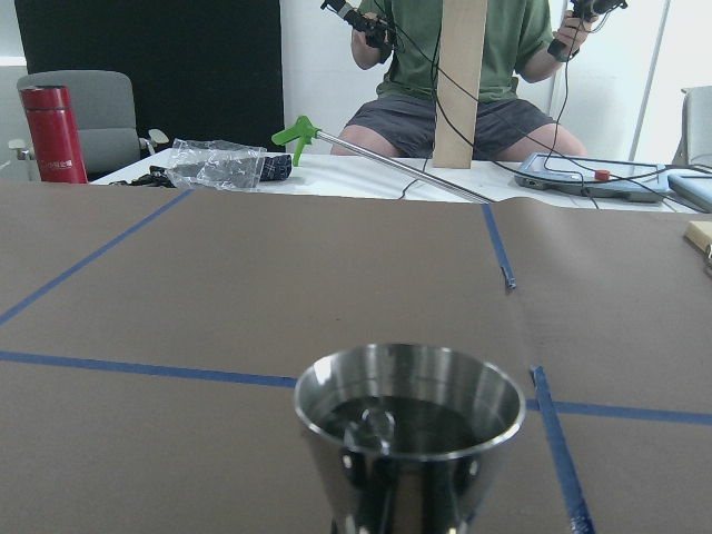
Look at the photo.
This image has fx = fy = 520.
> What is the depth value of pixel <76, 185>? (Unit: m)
The camera is 0.737 meters from pixel <76, 185>.
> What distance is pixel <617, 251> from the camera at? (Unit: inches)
About 21.2 inches.
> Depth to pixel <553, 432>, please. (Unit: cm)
29.7 centimeters from the camera.
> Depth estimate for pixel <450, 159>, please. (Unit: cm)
About 125.0 centimeters from the camera.
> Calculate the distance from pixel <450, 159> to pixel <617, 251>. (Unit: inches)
That's roughly 29.7 inches.
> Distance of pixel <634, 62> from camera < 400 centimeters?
yes
